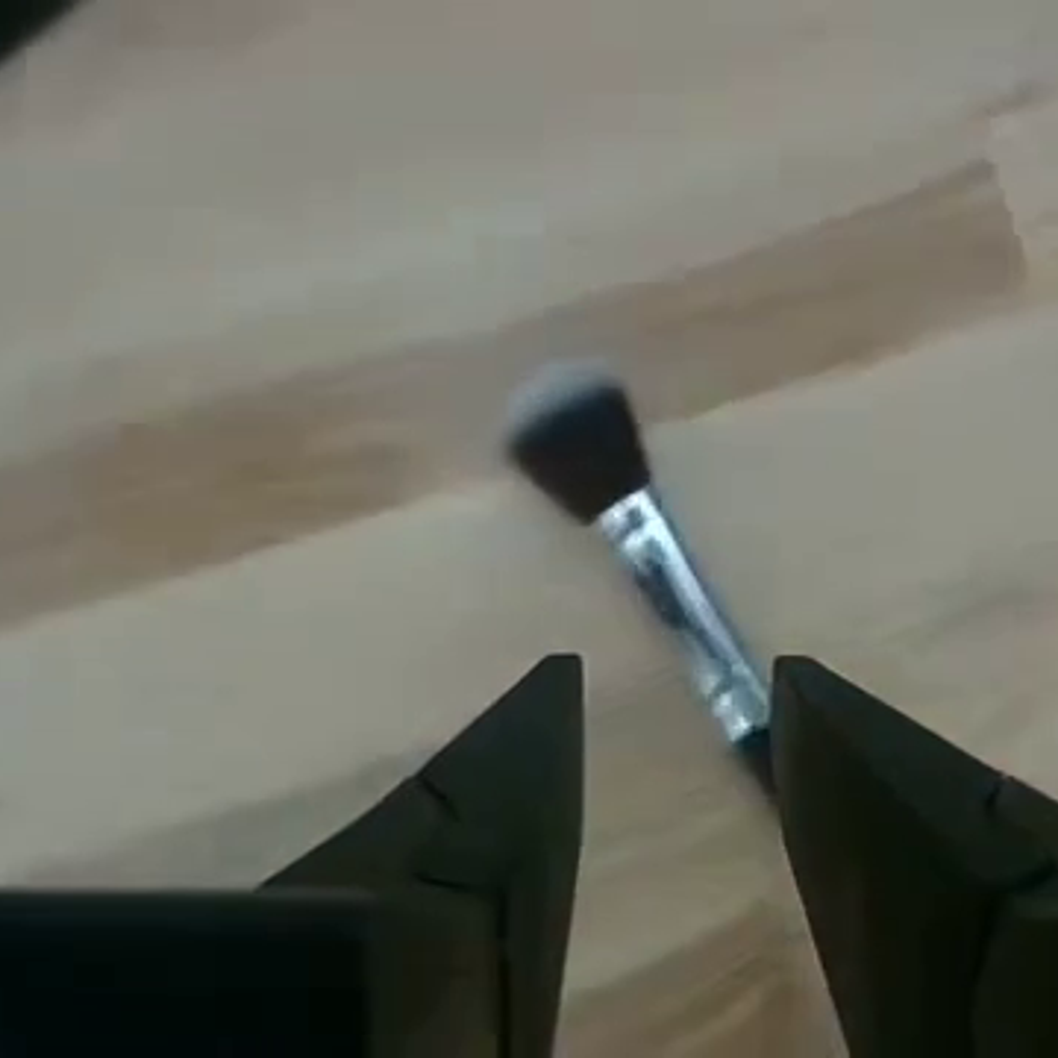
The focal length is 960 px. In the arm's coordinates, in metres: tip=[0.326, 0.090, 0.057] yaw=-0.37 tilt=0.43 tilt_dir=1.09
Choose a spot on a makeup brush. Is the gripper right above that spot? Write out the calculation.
Makeup brush: pixel (574, 436)
Where the gripper would land: (635, 668)
Error right in the image: about -0.011 m
Error up in the image: about 0.043 m
Image right, in the arm's axes = (cos(yaw), sin(yaw)) = (cos(-0.37), sin(-0.37)) = (0.932, -0.362)
Image up, in the arm's axes = (-sin(yaw), cos(yaw)) = (0.362, 0.932)
Move = error right * image right + error up * image up = -0.011 * (0.932, -0.362) + 0.043 * (0.362, 0.932) = (0.005, 0.044) m
Target = tip + move = (0.326, 0.090) + (0.005, 0.044) = (0.331, 0.134) m
Distance to move = sqrt(0.005^2 + 0.044^2) = 0.044 m
Lined up (within 0.02 m)? 0.044 >= 0.02, so no
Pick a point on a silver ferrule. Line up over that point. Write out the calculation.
Silver ferrule: pixel (639, 530)
Where the gripper would land: (635, 668)
Error right in the image: about 0.001 m
Error up in the image: about 0.025 m
Image right, in the arm's axes = (cos(yaw), sin(yaw)) = (cos(-0.37), sin(-0.37)) = (0.932, -0.362)
Image up, in the arm's axes = (-sin(yaw), cos(yaw)) = (0.362, 0.932)
Move = error right * image right + error up * image up = 0.001 * (0.932, -0.362) + 0.025 * (0.362, 0.932) = (0.010, 0.023) m
Target = tip + move = (0.326, 0.090) + (0.010, 0.023) = (0.336, 0.113) m
Distance to move = sqrt(0.010^2 + 0.023^2) = 0.025 m
Already lined up (within 0.02 m)? 0.025 >= 0.02, so no
